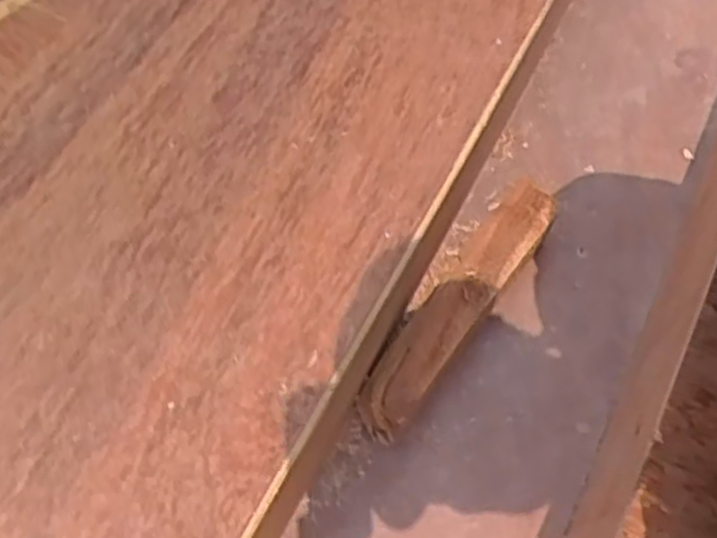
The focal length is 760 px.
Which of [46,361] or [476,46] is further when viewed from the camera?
[476,46]

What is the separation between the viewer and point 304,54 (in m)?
0.568

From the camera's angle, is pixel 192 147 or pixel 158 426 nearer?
pixel 158 426

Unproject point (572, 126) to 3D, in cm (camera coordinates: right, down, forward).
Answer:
(23.0, -15.2, 81.4)

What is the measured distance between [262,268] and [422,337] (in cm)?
17.1

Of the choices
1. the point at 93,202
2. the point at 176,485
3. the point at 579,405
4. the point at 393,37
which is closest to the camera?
the point at 176,485

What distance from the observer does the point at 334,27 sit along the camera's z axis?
1.905 ft

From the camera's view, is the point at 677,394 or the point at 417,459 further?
the point at 417,459

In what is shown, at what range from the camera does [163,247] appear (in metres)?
0.486

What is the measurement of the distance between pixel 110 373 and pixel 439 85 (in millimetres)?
308

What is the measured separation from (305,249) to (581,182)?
383mm

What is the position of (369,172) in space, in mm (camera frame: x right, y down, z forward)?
(8, -66, 521)

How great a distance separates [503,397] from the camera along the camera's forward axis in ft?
2.149

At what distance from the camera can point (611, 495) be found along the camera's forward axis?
1.740 feet

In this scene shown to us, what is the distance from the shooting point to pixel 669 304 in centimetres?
62.5

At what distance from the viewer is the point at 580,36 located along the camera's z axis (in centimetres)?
88.4

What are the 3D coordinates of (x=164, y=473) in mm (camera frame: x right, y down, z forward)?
(-108, 114, 422)

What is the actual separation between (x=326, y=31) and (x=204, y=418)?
0.308 m

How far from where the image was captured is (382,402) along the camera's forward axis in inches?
23.22

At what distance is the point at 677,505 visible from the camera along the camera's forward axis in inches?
17.03

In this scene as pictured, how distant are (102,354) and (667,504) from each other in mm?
341

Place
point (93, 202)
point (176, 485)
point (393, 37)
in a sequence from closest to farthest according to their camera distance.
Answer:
point (176, 485), point (93, 202), point (393, 37)

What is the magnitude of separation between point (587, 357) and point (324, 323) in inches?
12.28
